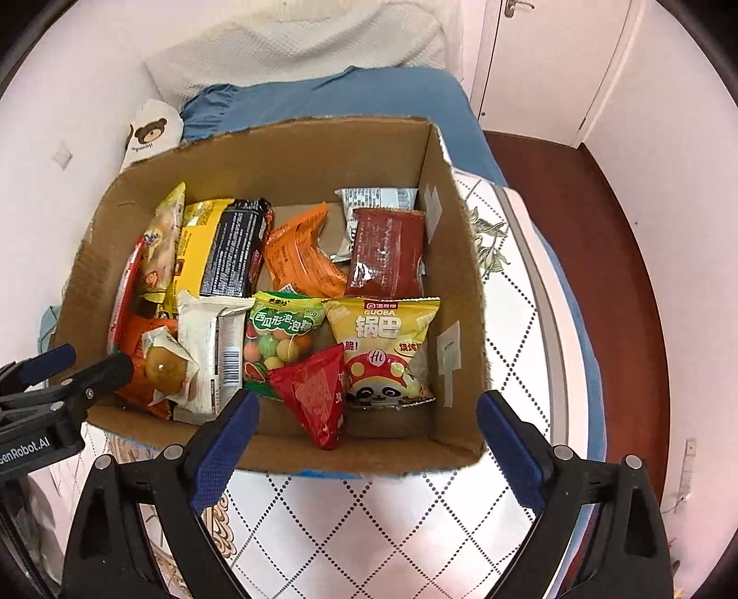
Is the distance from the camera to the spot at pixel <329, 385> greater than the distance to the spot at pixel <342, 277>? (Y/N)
N.
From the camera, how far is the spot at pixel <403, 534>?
7.3 inches.
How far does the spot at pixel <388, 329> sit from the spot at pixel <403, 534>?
6.9 inches.
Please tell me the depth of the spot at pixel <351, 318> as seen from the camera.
8.2 inches.
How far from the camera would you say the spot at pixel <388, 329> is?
8.0 inches.
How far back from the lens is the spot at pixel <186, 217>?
9.9 inches.
